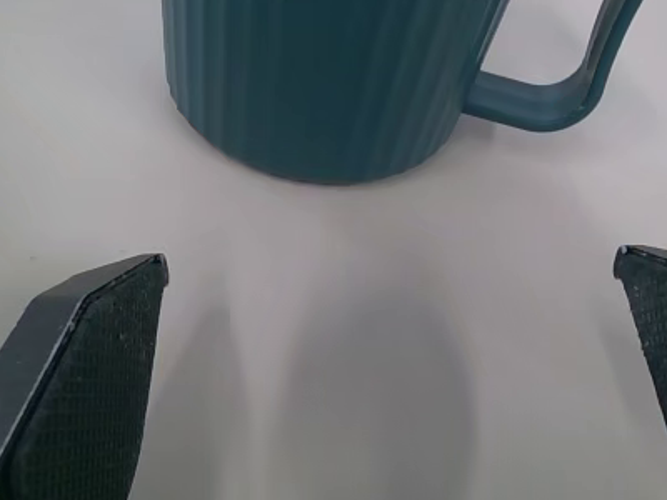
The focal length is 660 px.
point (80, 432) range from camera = 6.9 centimetres
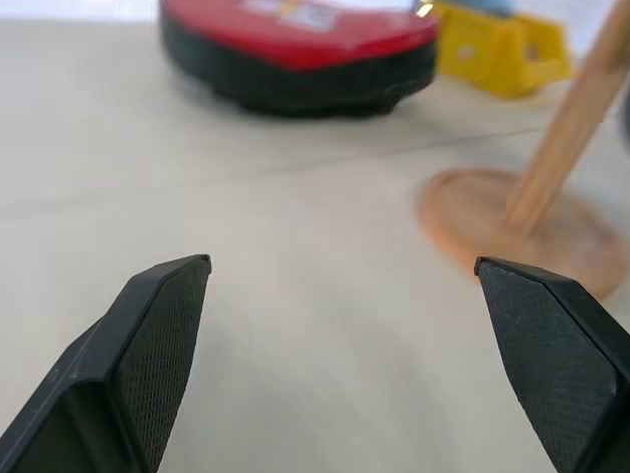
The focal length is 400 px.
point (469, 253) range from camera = 22.0 centimetres
